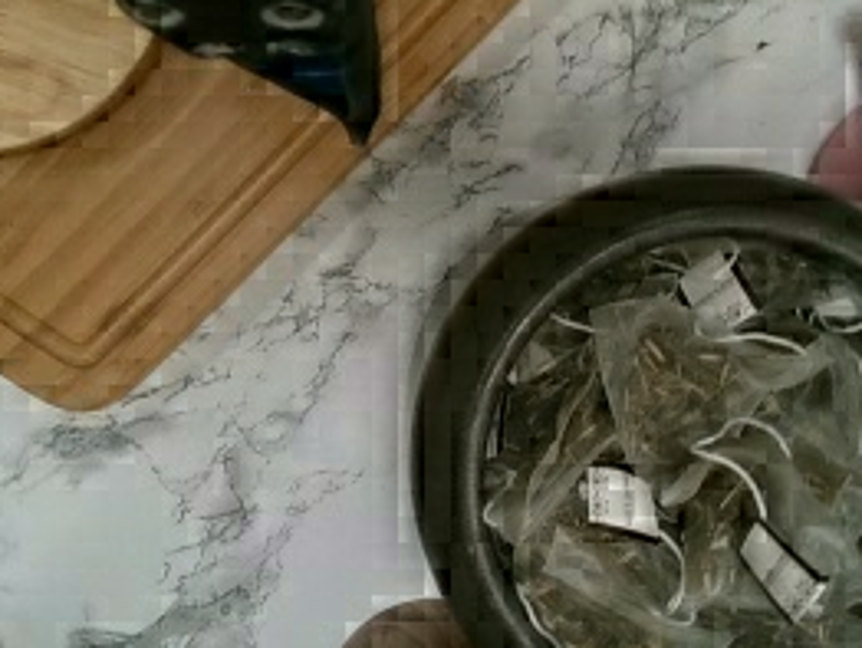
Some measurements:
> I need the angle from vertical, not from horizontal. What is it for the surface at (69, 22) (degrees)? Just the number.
90
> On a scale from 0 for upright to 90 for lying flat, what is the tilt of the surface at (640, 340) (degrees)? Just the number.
77
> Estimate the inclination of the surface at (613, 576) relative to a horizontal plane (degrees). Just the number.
13
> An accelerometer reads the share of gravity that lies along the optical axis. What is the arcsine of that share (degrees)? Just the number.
86
